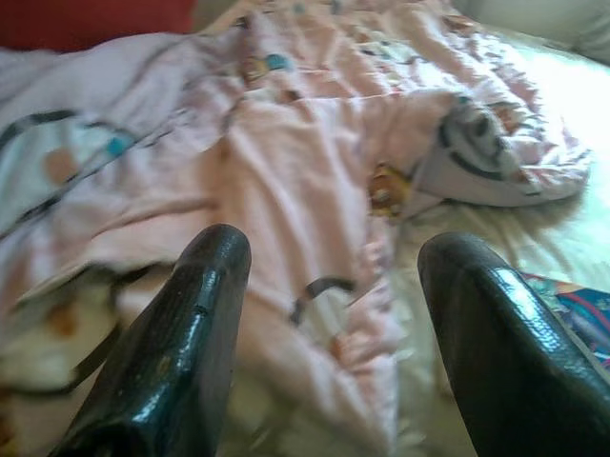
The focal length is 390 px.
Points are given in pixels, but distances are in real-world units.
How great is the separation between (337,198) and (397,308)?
115 millimetres

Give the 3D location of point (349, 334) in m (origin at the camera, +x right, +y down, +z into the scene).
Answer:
(0.032, 0.081, 0.291)

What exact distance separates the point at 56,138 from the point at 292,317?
0.266m

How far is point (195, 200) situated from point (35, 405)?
0.586ft

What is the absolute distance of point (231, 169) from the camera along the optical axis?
1.079ft

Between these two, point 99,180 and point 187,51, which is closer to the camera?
point 99,180

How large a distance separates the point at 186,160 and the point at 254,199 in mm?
128

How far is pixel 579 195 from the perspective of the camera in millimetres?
561

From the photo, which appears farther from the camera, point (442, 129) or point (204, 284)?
point (442, 129)

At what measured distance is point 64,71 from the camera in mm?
381

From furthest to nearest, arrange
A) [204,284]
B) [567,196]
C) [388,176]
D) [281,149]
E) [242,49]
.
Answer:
[242,49]
[567,196]
[388,176]
[281,149]
[204,284]

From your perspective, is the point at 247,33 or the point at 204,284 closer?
the point at 204,284

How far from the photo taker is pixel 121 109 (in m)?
0.411

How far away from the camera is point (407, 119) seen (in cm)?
38.2

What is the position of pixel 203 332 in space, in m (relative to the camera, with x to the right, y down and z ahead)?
(-0.017, 0.017, 0.062)

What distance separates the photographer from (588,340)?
34.1 cm

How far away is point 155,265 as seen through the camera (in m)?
0.282

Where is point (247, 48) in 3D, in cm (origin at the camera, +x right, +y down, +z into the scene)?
(-9.9, -30.2, 63.7)

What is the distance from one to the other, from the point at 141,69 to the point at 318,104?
0.252 meters

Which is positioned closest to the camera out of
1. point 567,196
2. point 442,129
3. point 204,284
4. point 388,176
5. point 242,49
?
point 204,284

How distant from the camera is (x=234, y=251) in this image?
93 mm

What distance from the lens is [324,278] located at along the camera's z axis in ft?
0.991

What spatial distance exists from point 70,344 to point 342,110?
0.318 meters
